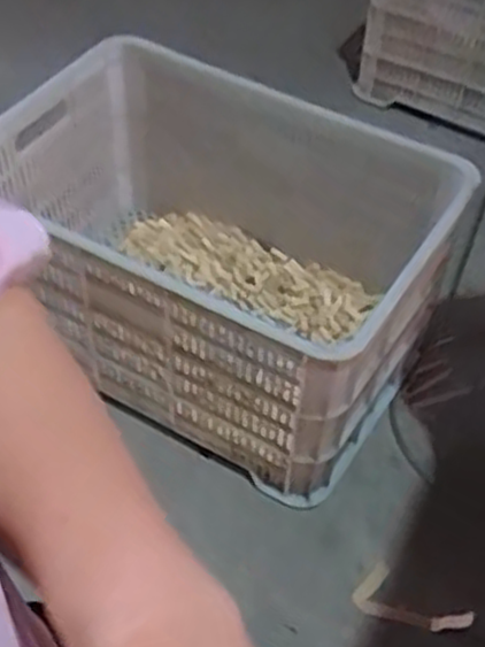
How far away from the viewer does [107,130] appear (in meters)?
1.470

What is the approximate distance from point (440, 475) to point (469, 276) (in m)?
0.572

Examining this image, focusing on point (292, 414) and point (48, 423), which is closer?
point (48, 423)

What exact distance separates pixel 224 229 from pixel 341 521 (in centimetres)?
56.0

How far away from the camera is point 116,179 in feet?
4.946

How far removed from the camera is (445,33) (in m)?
1.903

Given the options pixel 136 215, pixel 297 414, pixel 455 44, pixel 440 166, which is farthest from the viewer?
pixel 455 44

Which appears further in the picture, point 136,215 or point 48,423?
point 136,215

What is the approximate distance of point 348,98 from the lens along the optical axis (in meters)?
2.069

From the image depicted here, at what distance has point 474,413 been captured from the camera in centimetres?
134.8

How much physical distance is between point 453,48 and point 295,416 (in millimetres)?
1152

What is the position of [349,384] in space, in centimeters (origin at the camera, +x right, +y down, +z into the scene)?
(13.1, 7.6, 103.8)

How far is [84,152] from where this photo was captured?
1.461 metres

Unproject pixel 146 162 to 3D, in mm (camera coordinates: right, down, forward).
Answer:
(-168, -276, 1511)

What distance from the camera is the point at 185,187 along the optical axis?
59.18 inches

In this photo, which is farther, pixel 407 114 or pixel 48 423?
pixel 407 114

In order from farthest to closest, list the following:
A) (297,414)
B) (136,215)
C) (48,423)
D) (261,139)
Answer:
(136,215)
(261,139)
(297,414)
(48,423)

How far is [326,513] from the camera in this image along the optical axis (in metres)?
1.223

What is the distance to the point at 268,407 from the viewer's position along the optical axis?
1.093m

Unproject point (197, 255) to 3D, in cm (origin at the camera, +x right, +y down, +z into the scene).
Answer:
(-7.9, -11.5, 148.9)

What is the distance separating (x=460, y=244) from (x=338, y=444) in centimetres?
36.5

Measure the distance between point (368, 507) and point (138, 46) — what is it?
0.813m

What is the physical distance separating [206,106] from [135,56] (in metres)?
0.144
